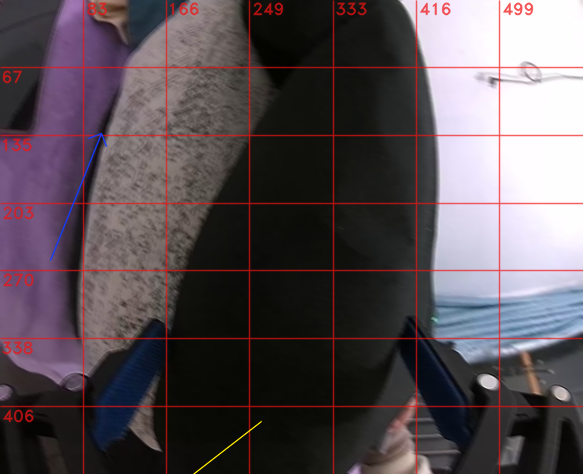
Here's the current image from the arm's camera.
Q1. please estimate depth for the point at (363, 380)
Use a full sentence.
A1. The range from the camera to the point at (363, 380) is 3.7 in.

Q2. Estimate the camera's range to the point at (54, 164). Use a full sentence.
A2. The point at (54, 164) appears at a camera distance of 7.9 in.

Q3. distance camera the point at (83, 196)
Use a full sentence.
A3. The point at (83, 196) appears at a camera distance of 9.1 in.

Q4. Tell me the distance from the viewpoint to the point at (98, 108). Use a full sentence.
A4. The point at (98, 108) lies at roughly 9.3 in from the camera.

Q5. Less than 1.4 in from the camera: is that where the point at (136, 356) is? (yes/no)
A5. No.

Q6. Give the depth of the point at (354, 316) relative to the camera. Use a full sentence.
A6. The distance between the lens and the point at (354, 316) is 3.7 in.

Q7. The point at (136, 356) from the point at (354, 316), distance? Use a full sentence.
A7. The 3D distance between the point at (136, 356) and the point at (354, 316) comes to 2.9 in.

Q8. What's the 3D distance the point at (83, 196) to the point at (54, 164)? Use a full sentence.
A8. In the real scene, the point at (83, 196) and the point at (54, 164) are separated by 1.7 in, point to point.

